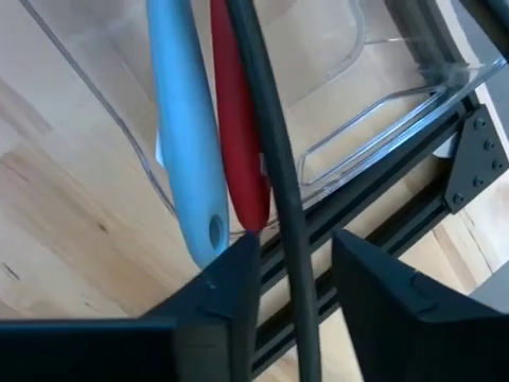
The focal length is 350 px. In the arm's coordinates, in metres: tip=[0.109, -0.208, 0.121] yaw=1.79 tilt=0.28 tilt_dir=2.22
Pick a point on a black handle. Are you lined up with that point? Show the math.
Black handle: pixel (293, 212)
Spot straight below the gripper: (303, 246)
Error right in the image ≈ -0.007 m
Error up in the image ≈ 0.015 m
Image right, in the arm's axes = (cos(yaw), sin(yaw)) = (cos(1.79), sin(1.79)) = (-0.217, 0.976)
Image up, in the arm's axes = (-sin(yaw), cos(yaw)) = (-0.976, -0.217)
Move = error right * image right + error up * image up = -0.007 * (-0.217, 0.976) + 0.015 * (-0.976, -0.217) = (-0.013, -0.010) m
Goal = tip + move = (0.109, -0.208) + (-0.013, -0.010) = (0.096, -0.218) m
Length of the move = sqrt((-0.013)^2 + (-0.010)^2) = 0.016 m
Lined up (within 0.02 m)? 0.016 < 0.02, so yes
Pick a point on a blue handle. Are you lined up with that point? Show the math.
Blue handle: pixel (185, 138)
Spot straight below the gripper: (303, 246)
Error right in the image ≈ -0.034 m
Error up in the image ≈ 0.033 m
Image right, in the arm's axes = (cos(yaw), sin(yaw)) = (cos(1.79), sin(1.79)) = (-0.217, 0.976)
Image up, in the arm's axes = (-sin(yaw), cos(yaw)) = (-0.976, -0.217)
Move = error right * image right + error up * image up = -0.034 * (-0.217, 0.976) + 0.033 * (-0.976, -0.217) = (-0.025, -0.040) m
Goal = tip + move = (0.109, -0.208) + (-0.025, -0.040) = (0.084, -0.248) m
Length of the move = sqrt((-0.025)^2 + (-0.040)^2) = 0.047 m
Lined up (within 0.02 m)? 0.047 >= 0.02, so no
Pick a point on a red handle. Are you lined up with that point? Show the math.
Red handle: pixel (238, 138)
Spot straight below the gripper: (303, 246)
Error right in the image ≈ -0.016 m
Error up in the image ≈ 0.032 m
Image right, in the arm's axes = (cos(yaw), sin(yaw)) = (cos(1.79), sin(1.79)) = (-0.217, 0.976)
Image up, in the arm's axes = (-sin(yaw), cos(yaw)) = (-0.976, -0.217)
Move = error right * image right + error up * image up = -0.016 * (-0.217, 0.976) + 0.032 * (-0.976, -0.217) = (-0.028, -0.023) m
Goal = tip + move = (0.109, -0.208) + (-0.028, -0.023) = (0.081, -0.231) m
Length of the move = sqrt((-0.028)^2 + (-0.023)^2) = 0.036 m
Lined up (within 0.02 m)? 0.036 >= 0.02, so no
